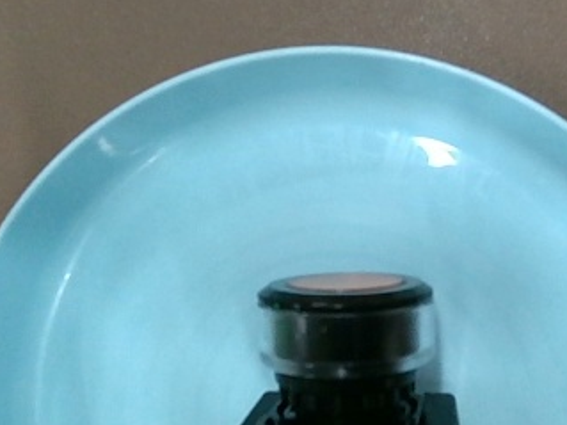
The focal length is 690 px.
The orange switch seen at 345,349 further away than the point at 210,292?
no
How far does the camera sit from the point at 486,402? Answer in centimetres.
roughly 16.6 centimetres
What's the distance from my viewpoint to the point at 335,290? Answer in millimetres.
roughly 133 millimetres
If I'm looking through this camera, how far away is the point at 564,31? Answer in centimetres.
roughly 16.1 centimetres
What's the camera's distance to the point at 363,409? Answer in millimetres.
roughly 131 millimetres
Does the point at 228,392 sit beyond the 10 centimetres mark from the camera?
yes
